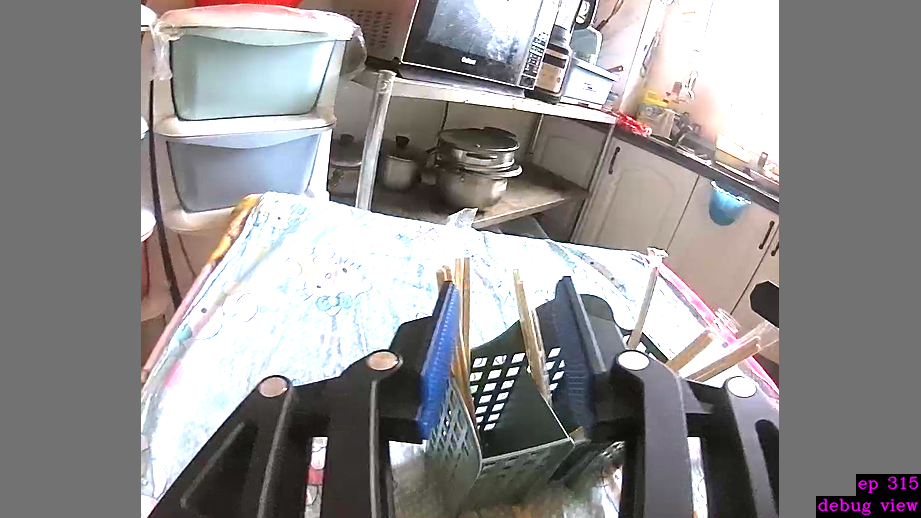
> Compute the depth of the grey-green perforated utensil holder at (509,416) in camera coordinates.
26.7 centimeters
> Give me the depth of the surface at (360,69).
59.6 centimeters
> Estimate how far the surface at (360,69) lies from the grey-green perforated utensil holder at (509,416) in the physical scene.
61.6 centimeters
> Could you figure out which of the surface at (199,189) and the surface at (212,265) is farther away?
the surface at (199,189)
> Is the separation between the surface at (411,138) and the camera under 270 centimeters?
yes
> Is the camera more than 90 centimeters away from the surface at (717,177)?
yes
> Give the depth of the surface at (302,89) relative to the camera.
53.6 centimeters
